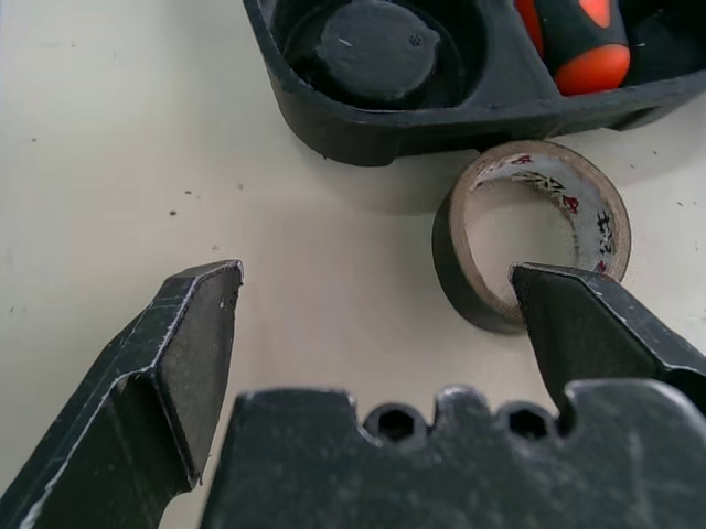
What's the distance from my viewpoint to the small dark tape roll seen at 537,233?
The small dark tape roll seen at 537,233 sits about 12.8 cm away.

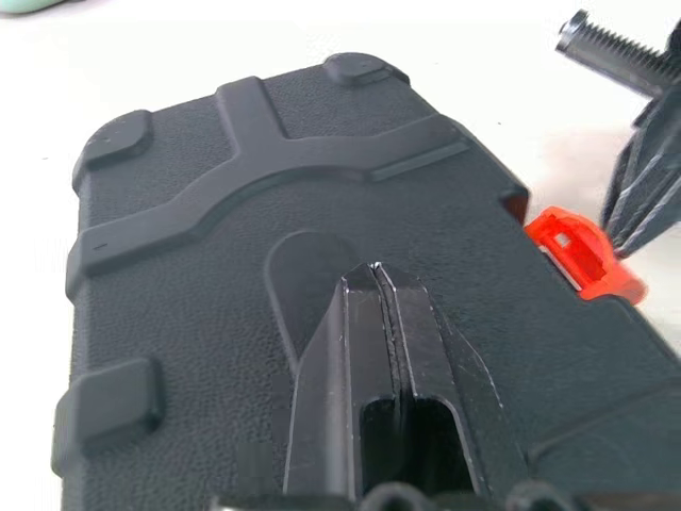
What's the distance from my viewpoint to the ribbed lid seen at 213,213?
The ribbed lid seen at 213,213 sits about 12.9 cm away.

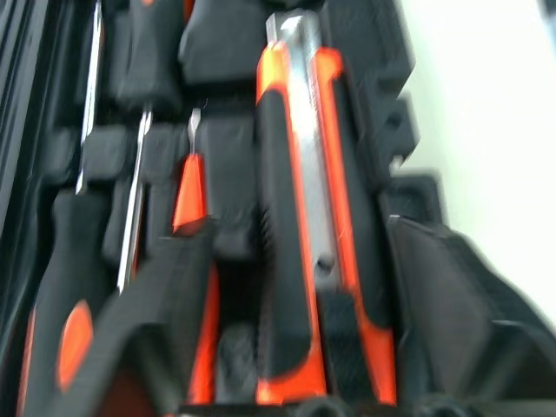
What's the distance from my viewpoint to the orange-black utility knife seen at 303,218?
The orange-black utility knife seen at 303,218 sits about 10.5 cm away.

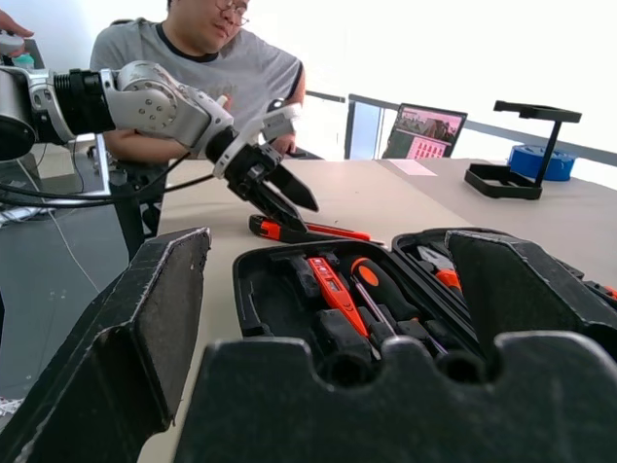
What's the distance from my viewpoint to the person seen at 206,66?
The person seen at 206,66 sits about 92.1 cm away.

